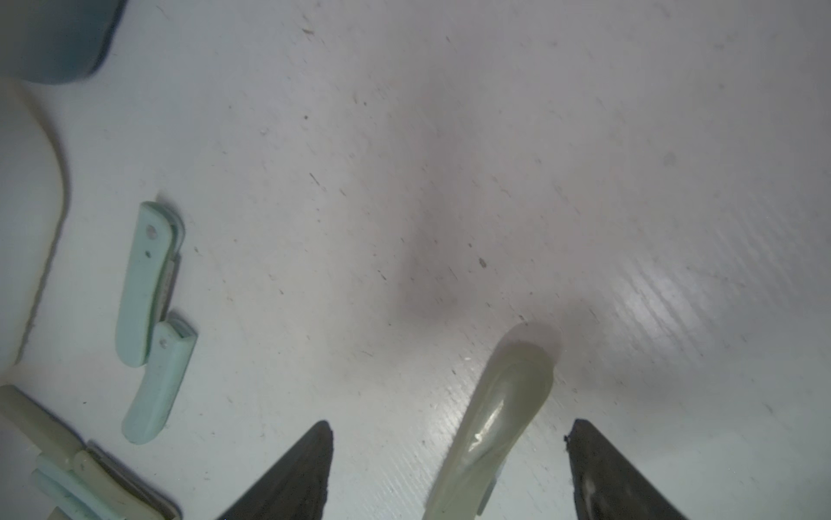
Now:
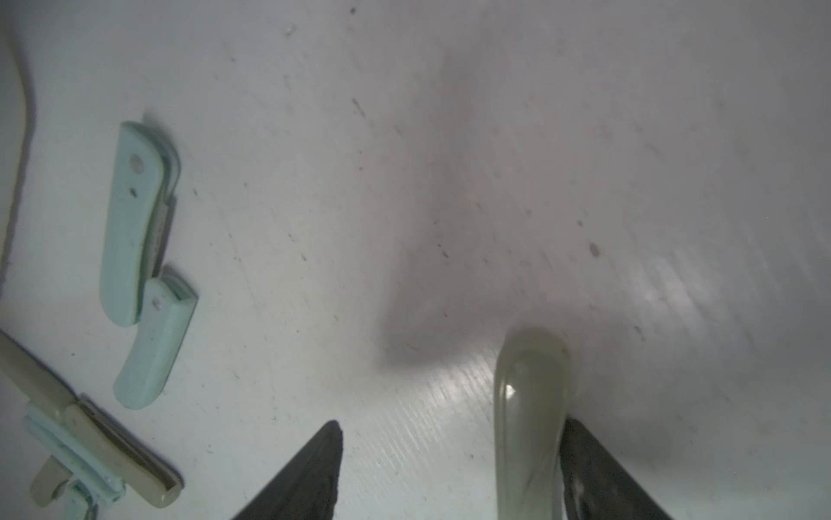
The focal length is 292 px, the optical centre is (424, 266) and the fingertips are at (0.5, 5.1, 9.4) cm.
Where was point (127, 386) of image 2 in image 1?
[134, 422]
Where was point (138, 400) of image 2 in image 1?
[143, 434]
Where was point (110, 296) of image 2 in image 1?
[123, 342]
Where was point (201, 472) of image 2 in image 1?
[198, 501]
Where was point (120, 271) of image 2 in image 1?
[133, 319]
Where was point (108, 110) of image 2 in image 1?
[129, 192]
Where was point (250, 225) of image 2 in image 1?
[239, 271]
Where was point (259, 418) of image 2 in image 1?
[249, 437]
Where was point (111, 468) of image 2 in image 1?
[114, 510]
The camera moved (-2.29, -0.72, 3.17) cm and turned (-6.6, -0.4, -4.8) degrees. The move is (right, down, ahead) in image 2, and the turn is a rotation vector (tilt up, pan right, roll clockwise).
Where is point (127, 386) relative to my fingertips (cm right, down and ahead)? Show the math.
Match in image 1: (134, 422)
Lens distortion: small, but non-square pixels can throw off triangulation
Depth ≈ 15.6 cm
Right of the camera ≈ -16.0 cm
Down from the camera ≈ 6.0 cm
Offset = (right, down, depth) - fingertips = (-16.0, 6.0, 15.6) - (0.5, 5.1, 9.4) = (-16.5, 0.9, 6.2) cm
Between the fingers? no
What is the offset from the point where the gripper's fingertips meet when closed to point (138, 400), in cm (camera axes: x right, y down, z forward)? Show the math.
Match in image 1: (143, 434)
Lens distortion: small, but non-square pixels can throw off triangulation
Depth ≈ 15.6 cm
Right of the camera ≈ -15.4 cm
Down from the camera ≈ 6.7 cm
Offset = (right, down, depth) - fingertips = (-15.4, 6.7, 15.6) - (0.5, 5.1, 9.4) = (-15.9, 1.6, 6.2) cm
Between the fingers? no
